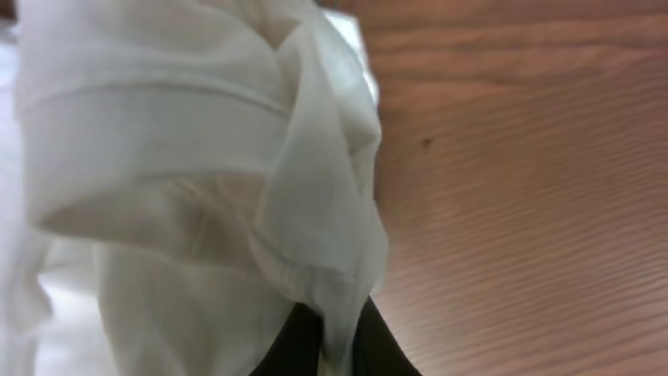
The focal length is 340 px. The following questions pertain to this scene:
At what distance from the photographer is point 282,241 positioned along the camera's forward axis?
0.524 ft

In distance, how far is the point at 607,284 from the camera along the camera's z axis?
0.647 ft

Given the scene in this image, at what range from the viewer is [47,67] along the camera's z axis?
153mm

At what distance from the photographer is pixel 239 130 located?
0.161 meters

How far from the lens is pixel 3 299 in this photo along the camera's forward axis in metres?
0.148

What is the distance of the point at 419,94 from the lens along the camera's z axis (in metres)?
0.182

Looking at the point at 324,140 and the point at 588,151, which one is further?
the point at 588,151

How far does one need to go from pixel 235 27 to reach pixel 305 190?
0.087m

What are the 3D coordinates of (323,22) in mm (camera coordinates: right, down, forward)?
(-7, -83, 168)

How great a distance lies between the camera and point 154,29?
159 millimetres

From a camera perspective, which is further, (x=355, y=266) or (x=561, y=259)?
(x=561, y=259)

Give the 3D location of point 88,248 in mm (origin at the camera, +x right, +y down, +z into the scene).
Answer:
(-112, 27, 151)

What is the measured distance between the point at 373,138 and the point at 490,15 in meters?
0.101

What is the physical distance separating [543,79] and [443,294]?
5.33 inches

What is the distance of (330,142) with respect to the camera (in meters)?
0.166

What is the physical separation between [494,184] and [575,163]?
0.178 ft

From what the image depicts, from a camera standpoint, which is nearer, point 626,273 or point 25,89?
point 25,89

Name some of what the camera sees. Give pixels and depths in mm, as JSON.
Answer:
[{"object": "white cloth", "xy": [188, 157], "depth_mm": 158}]
